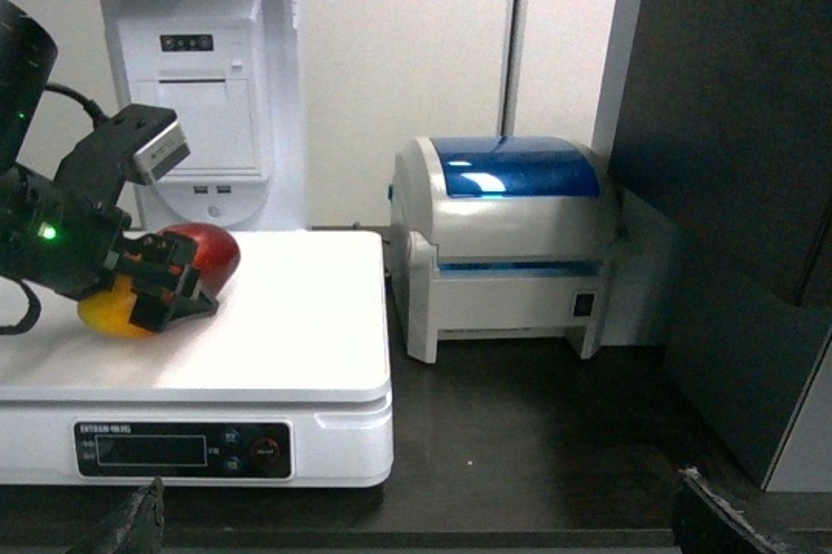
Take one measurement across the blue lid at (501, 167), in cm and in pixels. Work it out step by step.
Actual size: about 11.9 cm
Edge pixels: (444, 168), (590, 166)
Apparent size = sqrt((590 - 444)^2 + (168 - 166)^2) = 146 px
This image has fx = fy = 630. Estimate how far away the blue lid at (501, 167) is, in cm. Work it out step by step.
Depth = focal length * actual size / apparent size = 630 * 11.9 / 146 = 51.3 cm
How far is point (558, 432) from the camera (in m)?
0.474
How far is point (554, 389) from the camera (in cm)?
52.5
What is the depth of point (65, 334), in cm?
42.3
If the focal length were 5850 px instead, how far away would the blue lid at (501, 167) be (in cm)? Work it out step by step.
Depth = focal length * actual size / apparent size = 5850 * 11.9 / 146 = 476.8 cm
